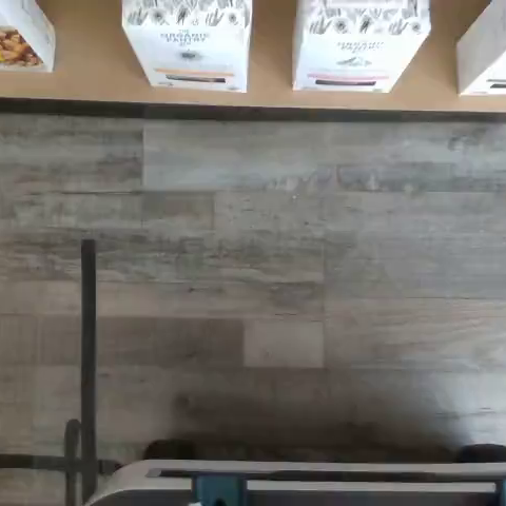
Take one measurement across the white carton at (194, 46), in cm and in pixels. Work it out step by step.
Physical size ≈ 12.3 cm
Edge pixels: (131, 46), (249, 46)
Apparent size = 249 - 131 = 118 px
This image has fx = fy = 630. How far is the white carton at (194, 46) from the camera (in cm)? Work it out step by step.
Depth = focal length × physical size / apparent size = 630 × 12.3 / 118 = 65.7 cm
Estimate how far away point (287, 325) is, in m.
0.85
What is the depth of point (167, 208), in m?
0.86
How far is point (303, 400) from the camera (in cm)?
84.0
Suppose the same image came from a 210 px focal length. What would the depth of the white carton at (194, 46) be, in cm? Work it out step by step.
Depth = focal length × physical size / apparent size = 210 × 12.3 / 118 = 21.9 cm
